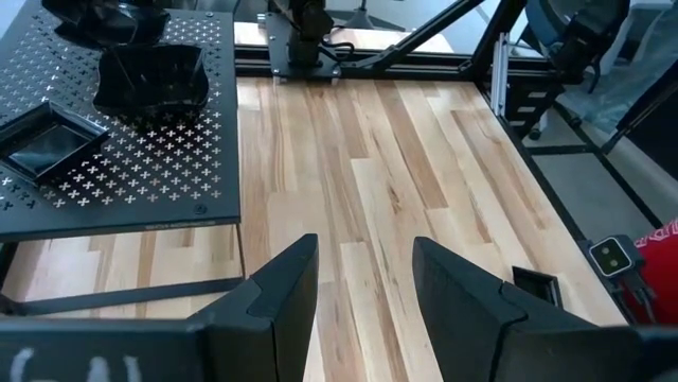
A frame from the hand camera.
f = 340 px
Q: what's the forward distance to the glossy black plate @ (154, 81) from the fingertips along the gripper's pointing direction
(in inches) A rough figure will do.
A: 10 inches
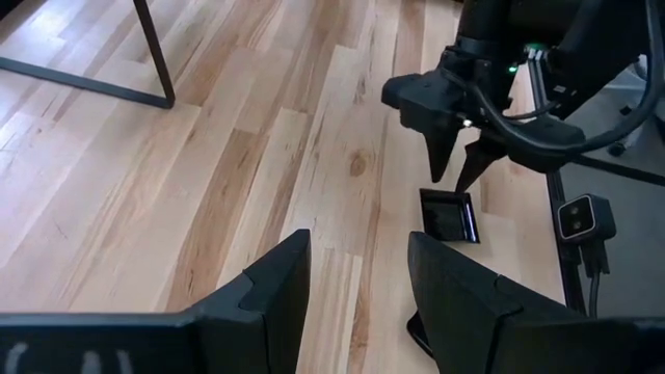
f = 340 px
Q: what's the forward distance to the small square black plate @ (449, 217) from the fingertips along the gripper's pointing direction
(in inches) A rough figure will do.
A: 10 inches
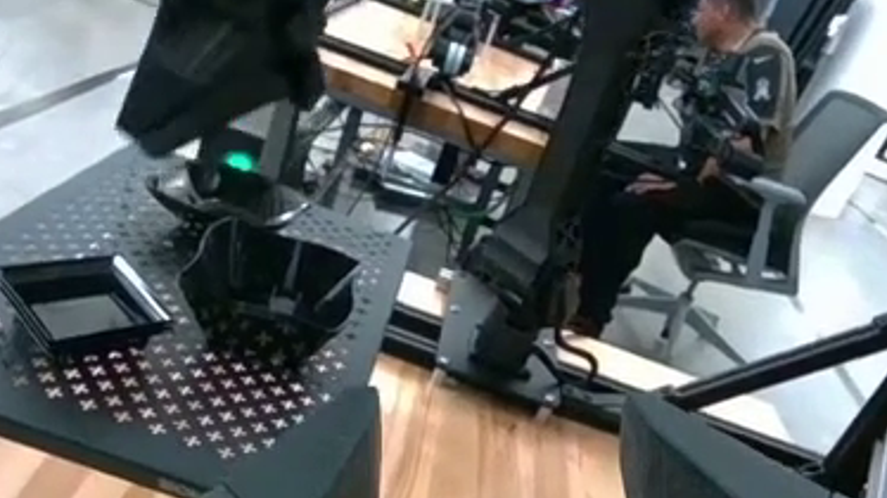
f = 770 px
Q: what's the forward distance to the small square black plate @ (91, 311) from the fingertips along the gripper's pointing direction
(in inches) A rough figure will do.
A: 10 inches
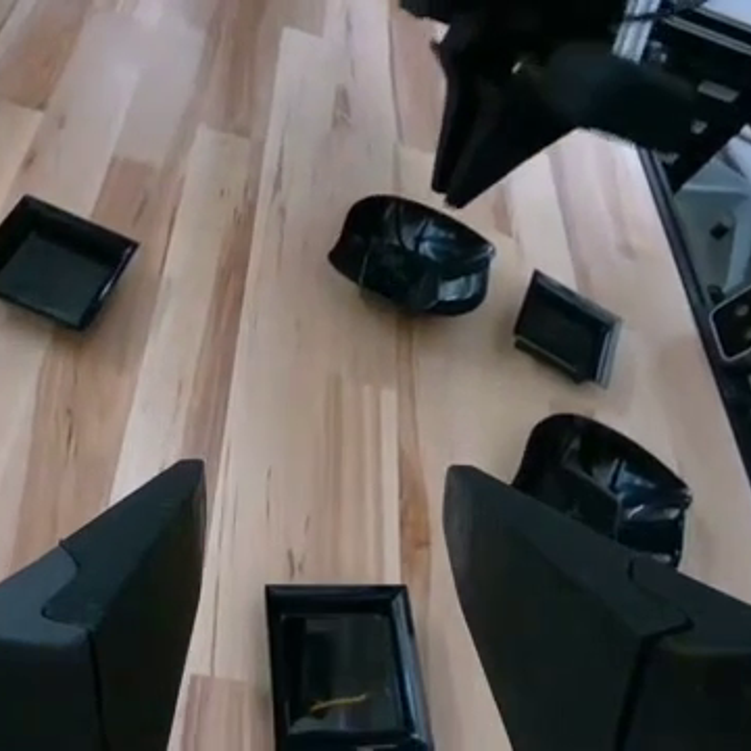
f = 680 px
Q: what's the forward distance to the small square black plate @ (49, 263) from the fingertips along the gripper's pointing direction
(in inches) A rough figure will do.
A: 9 inches
